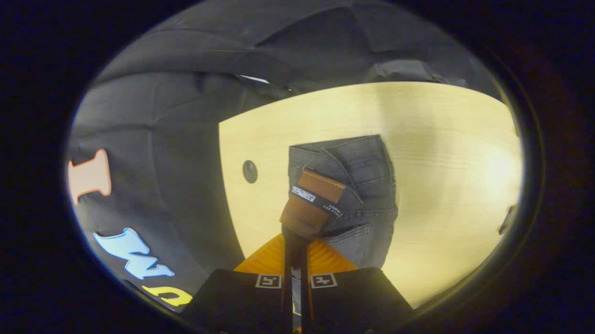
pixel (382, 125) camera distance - 15.8cm
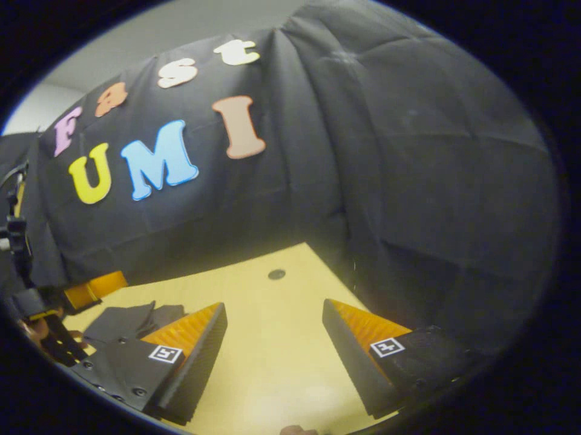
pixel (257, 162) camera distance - 79.9cm
